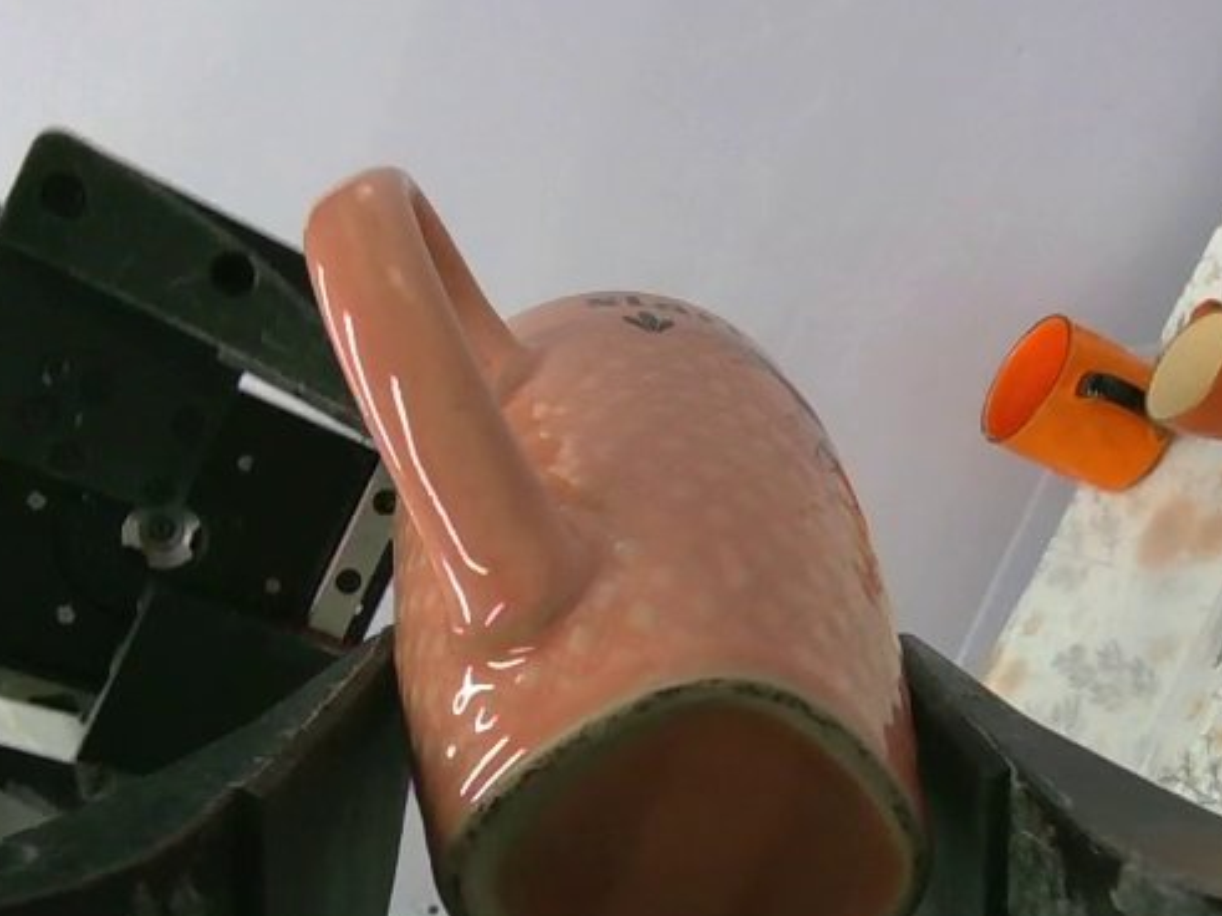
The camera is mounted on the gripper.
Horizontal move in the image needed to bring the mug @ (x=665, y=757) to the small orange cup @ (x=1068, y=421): right.
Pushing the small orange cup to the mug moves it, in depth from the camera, closer
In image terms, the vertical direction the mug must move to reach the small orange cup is up.
